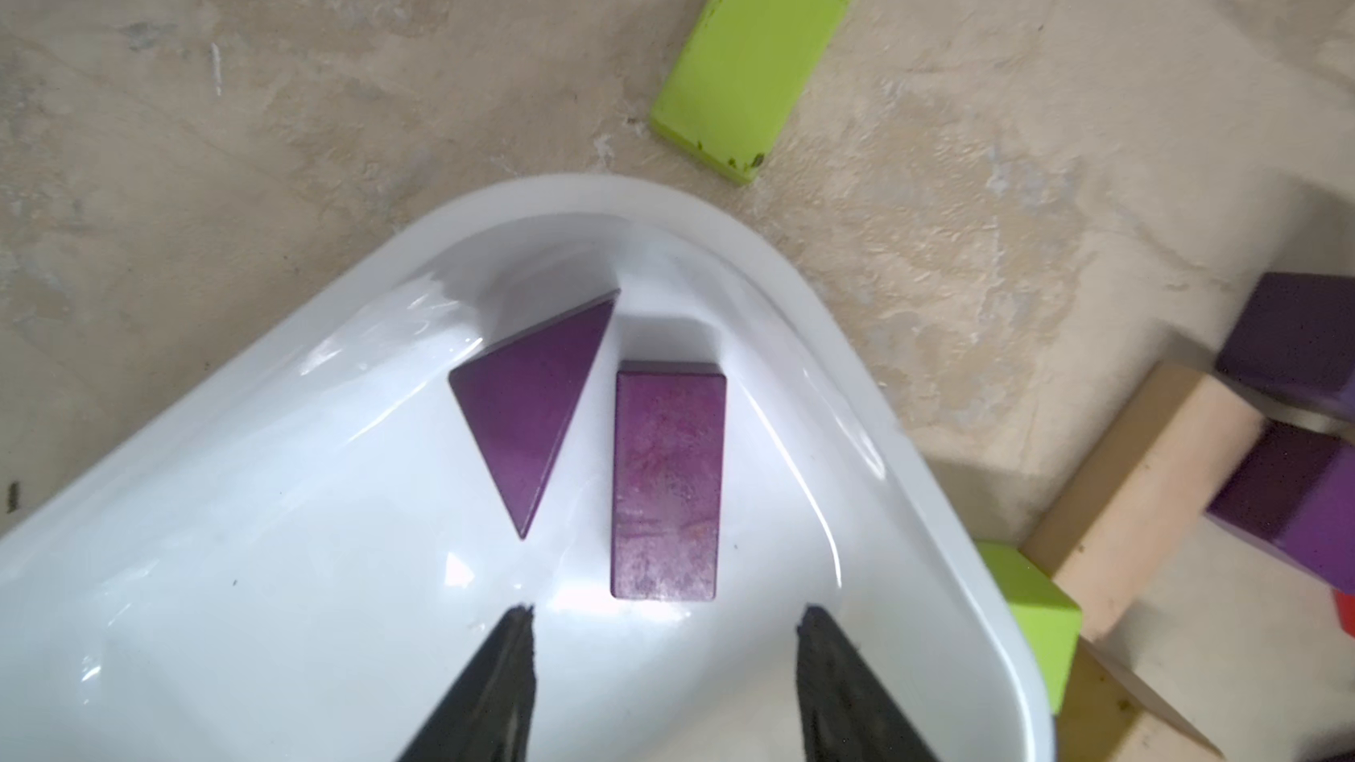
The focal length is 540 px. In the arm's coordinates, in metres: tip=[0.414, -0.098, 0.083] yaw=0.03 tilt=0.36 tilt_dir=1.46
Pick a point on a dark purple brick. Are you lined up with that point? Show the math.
Dark purple brick: at (670, 413)
Spot straight below the gripper: (660, 509)
Gap right in the picture ≈ 0.003 m
Gap up in the picture ≈ 0.025 m
Picture right, in the arm's axes = (cos(yaw), sin(yaw)) = (cos(0.03), sin(0.03)) = (1.000, 0.030)
Picture up, in the arm's axes = (-sin(yaw), cos(yaw)) = (-0.030, 1.000)
Move = gap right × picture right + gap up × picture up = 0.003 × (1.000, 0.030) + 0.025 × (-0.030, 1.000) = (0.002, 0.025) m
Target = tip + move = (0.414, -0.098) + (0.002, 0.025) = (0.416, -0.073) m
Length of the move = √(0.002² + 0.025²) = 0.025 m
Lined up (within 0.02 m)? 0.025 ≥ 0.02, so no
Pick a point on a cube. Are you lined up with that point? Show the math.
Cube: at (1308, 501)
Spot straight below the gripper: (660, 509)
Gap right in the picture ≈ 0.161 m
Gap up in the picture ≈ 0.004 m
Picture right, in the arm's axes = (cos(yaw), sin(yaw)) = (cos(0.03), sin(0.03)) = (1.000, 0.030)
Picture up, in the arm's axes = (-sin(yaw), cos(yaw)) = (-0.030, 1.000)
Move = gap right × picture right + gap up × picture up = 0.161 × (1.000, 0.030) + 0.004 × (-0.030, 1.000) = (0.161, 0.009) m
Target = tip + move = (0.414, -0.098) + (0.161, 0.009) = (0.575, -0.089) m
Length of the move = √(0.161² + 0.009²) = 0.161 m
Lined up (within 0.02 m)? 0.161 ≥ 0.02, so no
